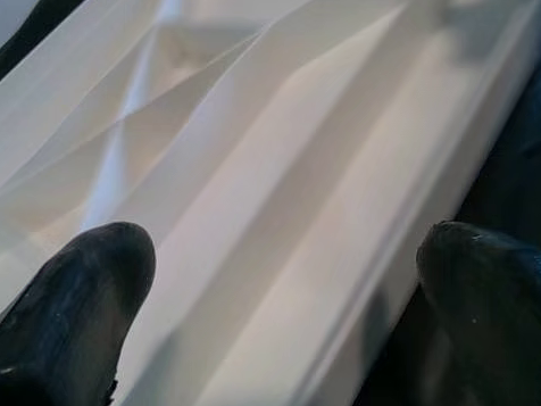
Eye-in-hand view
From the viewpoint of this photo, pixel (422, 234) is 13.2 cm away.
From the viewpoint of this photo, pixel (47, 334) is 6.2 cm away.
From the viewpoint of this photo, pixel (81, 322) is 6.8 cm away.
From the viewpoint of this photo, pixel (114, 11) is 27.6 cm away.
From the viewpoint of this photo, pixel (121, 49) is 26.0 cm away.
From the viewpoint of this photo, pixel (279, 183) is 15.4 cm away.
